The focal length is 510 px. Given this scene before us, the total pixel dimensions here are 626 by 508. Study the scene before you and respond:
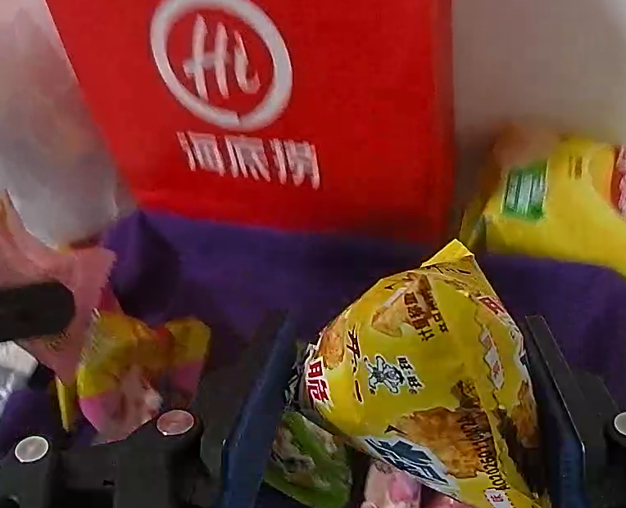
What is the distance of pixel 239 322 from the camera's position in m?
0.318

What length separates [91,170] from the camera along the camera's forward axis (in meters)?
0.362

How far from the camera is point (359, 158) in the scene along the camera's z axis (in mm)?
260

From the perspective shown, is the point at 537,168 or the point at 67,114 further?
the point at 67,114

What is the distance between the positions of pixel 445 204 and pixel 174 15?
0.188 m

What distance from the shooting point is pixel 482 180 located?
314mm

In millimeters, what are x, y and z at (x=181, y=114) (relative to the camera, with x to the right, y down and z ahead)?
(-79, -79, 282)

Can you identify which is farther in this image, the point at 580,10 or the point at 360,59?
the point at 580,10

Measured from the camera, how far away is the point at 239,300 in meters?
0.328

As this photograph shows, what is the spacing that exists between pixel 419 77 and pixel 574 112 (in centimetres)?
17.3

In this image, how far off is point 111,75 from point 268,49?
0.370 ft

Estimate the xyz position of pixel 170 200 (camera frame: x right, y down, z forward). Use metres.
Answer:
(-0.103, -0.036, 0.350)

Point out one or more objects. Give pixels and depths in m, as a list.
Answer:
- yellow snack bag (436,377): 0.077 m

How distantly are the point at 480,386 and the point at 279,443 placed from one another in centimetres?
16.6

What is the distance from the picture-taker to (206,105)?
270mm

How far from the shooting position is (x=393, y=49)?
0.203 m

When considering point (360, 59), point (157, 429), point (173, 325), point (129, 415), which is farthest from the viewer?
point (173, 325)

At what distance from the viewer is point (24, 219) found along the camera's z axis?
1.190 feet
